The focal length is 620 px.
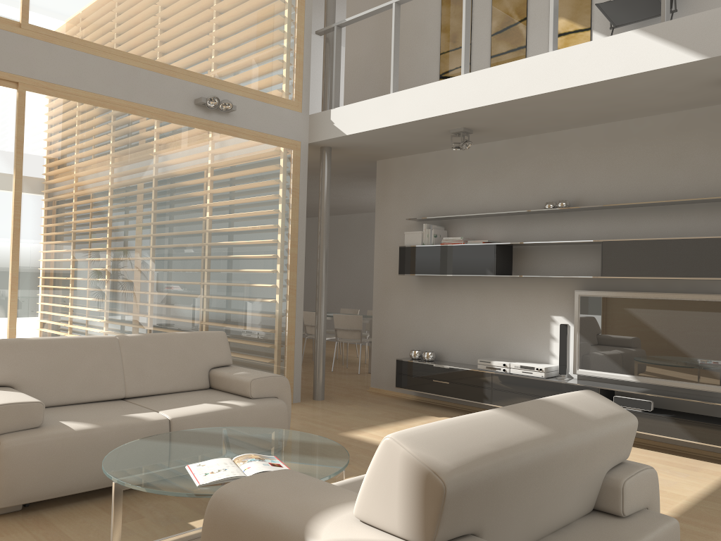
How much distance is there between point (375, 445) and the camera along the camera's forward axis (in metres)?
4.83

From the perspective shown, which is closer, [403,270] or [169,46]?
[169,46]

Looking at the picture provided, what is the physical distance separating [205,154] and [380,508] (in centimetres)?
458

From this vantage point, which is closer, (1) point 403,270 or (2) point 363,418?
(2) point 363,418

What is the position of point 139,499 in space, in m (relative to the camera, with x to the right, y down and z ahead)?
(-1.25, 1.29, 3.51)

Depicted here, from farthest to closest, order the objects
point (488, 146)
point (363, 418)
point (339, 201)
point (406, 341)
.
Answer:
point (339, 201) > point (406, 341) > point (488, 146) > point (363, 418)

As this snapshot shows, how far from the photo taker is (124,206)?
16.9 ft

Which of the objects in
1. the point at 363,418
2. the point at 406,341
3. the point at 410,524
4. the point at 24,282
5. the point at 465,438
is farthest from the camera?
the point at 406,341

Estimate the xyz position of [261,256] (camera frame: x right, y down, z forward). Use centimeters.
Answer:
(-97, -14, 612)

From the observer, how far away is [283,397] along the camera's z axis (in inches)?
178

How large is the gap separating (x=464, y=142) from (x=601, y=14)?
5.27 ft

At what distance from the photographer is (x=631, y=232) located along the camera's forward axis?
5.24 meters

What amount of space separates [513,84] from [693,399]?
272 centimetres

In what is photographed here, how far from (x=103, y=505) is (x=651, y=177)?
465 centimetres

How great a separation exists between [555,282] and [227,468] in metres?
3.83

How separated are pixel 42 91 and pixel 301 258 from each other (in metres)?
2.80

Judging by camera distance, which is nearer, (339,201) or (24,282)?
(24,282)

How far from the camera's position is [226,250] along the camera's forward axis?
584cm

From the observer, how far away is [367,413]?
6032mm

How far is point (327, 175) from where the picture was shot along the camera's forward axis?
21.8ft

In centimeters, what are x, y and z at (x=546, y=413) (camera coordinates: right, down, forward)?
(63, 48, 212)

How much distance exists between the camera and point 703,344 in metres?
4.74

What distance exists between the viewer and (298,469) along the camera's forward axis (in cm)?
292
